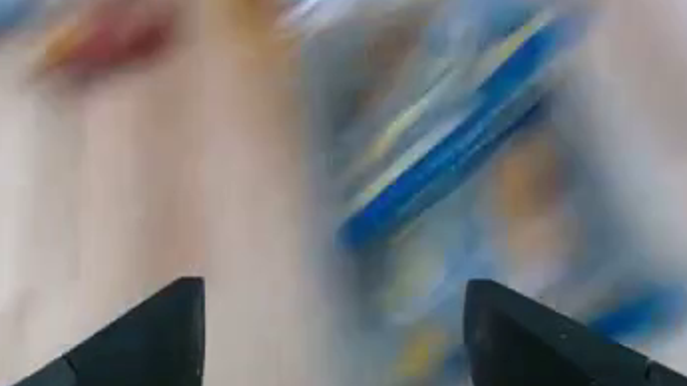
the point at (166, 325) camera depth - 8.1 cm
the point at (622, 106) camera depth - 37.2 cm
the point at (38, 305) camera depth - 34.2 cm
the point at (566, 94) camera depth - 35.4 cm
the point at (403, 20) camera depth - 37.2 cm
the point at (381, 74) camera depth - 37.2 cm
